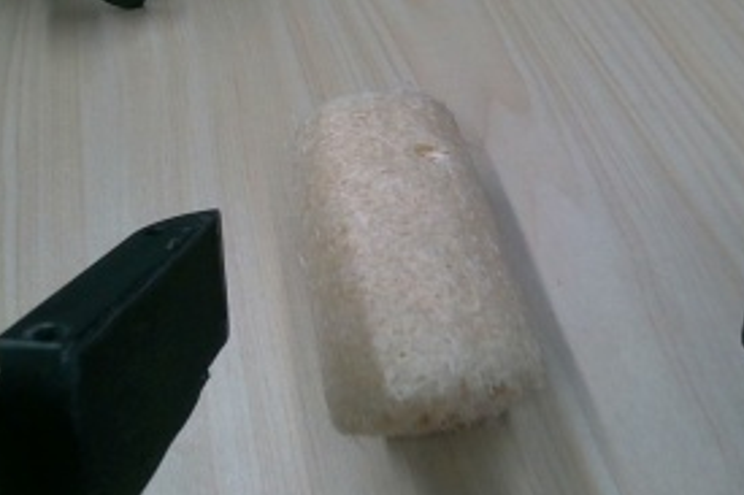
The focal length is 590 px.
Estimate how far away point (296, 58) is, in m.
0.227
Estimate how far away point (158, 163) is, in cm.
20.5
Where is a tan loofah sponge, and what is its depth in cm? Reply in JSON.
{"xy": [428, 350], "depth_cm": 11.5}
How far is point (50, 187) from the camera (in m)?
0.202
